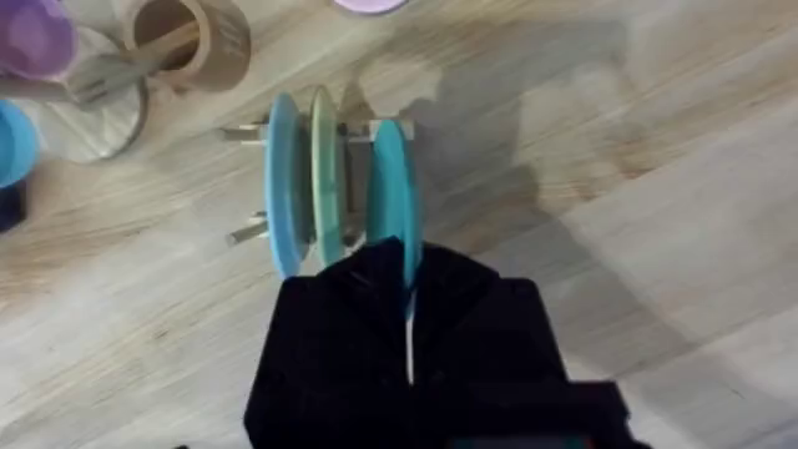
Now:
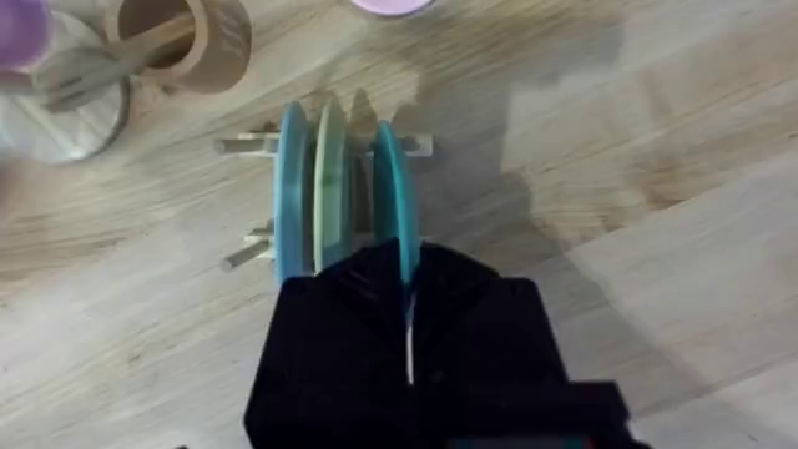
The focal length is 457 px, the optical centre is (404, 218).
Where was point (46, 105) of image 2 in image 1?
[76, 104]
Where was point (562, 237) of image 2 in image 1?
[543, 208]
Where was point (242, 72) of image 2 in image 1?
[244, 72]
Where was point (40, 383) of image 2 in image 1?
[80, 360]
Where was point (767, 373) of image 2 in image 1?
[743, 329]
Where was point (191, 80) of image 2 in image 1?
[199, 79]
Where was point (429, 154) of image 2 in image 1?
[412, 137]
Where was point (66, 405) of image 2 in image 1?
[103, 380]
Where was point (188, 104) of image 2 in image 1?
[199, 103]
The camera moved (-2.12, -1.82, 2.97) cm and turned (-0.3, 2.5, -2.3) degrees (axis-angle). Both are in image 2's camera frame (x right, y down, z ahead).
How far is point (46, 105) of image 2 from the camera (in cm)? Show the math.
Same point in image 1: (76, 104)
Lens distortion: small
With the camera's turn undone = (76, 104) rotated by (0.3, -2.5, 2.3) degrees = (49, 84)
Disparity in y = 84 - 105 = -21 px
Pixels from centre = 84 - 218 = -134 px
Depth = (focal length · move down - pixels from centre · move ahead) / disparity = (457 · (-1.82) - (-134) · 2.97) / (-21) = (-831.74 - (-397.98)) / (-21) = -433.76 / (-21) = 20.7 cm
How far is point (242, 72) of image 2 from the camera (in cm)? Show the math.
Same point in image 1: (244, 72)
Lens distortion: small
With the camera's turn undone = (244, 72) rotated by (0.3, -2.5, 2.3) degrees = (227, 60)
Disparity in x = 227 - 242 = -15 px
Pixels from centre = 227 - 404 = -177 px
Depth = (focal length · move right - pixels from centre · move ahead) / disparity = (457 · (-2.12) - (-177) · 2.97) / (-15) = (-968.84 - (-525.69)) / (-15) = -443.15 / (-15) = 29.5 cm
